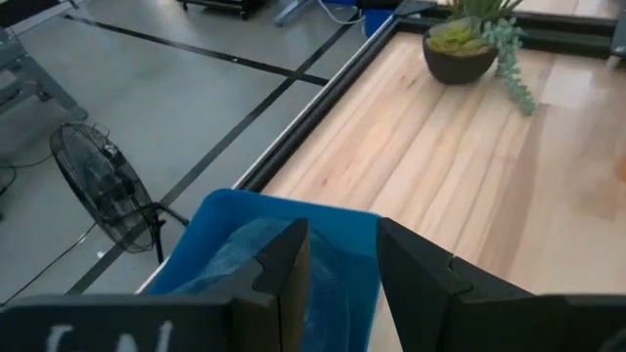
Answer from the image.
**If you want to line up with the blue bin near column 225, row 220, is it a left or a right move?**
Left.

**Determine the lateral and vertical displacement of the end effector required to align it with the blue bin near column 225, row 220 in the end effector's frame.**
Left: 0.108 m, down: 0.103 m.

